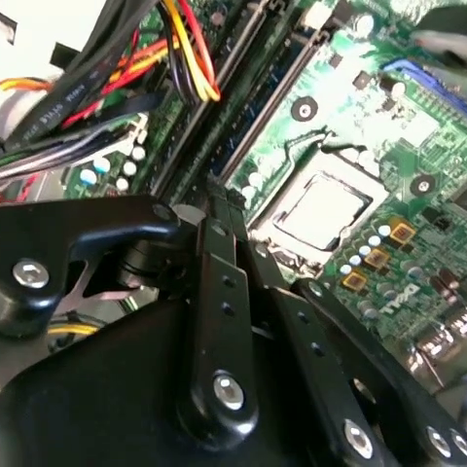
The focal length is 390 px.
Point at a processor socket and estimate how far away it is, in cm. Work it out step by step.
Pixel: (329, 197)
Opposite edges: (283, 247), (357, 165)
Size in pixels = √((357 - 283)² + (247 - 165)²) = 110 px
Physical size ≈ 5.4 cm
Depth = focal length · physical size / size in pixels = 390 · 5.4 / 110 = 19.1 cm
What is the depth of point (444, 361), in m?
0.24
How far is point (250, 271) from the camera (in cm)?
11.5
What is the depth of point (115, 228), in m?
0.10
